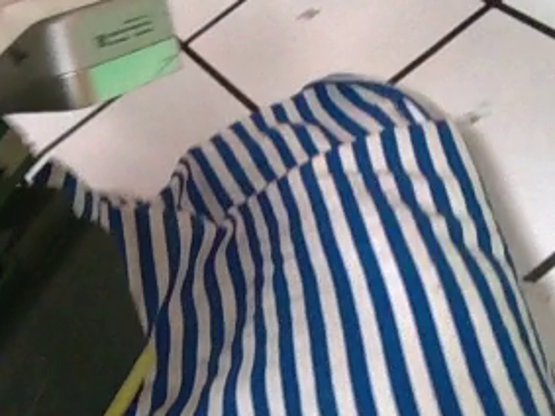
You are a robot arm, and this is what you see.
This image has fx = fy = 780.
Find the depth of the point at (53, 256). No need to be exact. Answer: Approximately 16 centimetres
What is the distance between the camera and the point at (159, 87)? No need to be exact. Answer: Approximately 36 centimetres
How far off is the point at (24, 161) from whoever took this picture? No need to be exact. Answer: Approximately 15 centimetres
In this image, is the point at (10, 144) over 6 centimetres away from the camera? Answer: Yes
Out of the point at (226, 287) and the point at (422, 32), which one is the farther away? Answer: The point at (422, 32)
